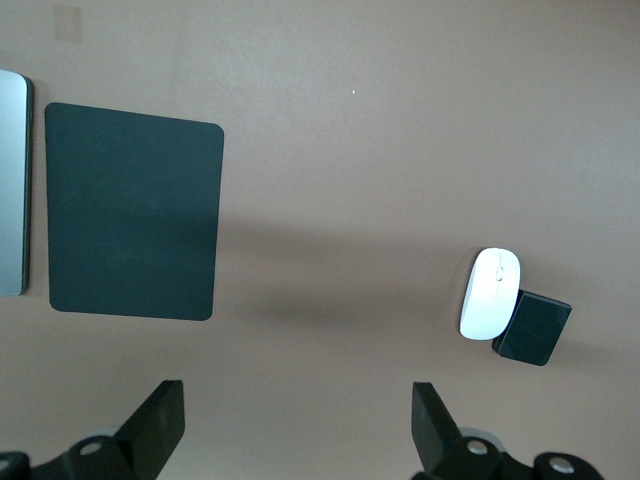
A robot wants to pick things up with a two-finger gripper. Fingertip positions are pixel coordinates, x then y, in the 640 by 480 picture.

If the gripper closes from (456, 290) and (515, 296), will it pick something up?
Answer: Yes

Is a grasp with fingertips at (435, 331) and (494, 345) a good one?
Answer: No

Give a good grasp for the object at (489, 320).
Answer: [[451, 292], [521, 289]]

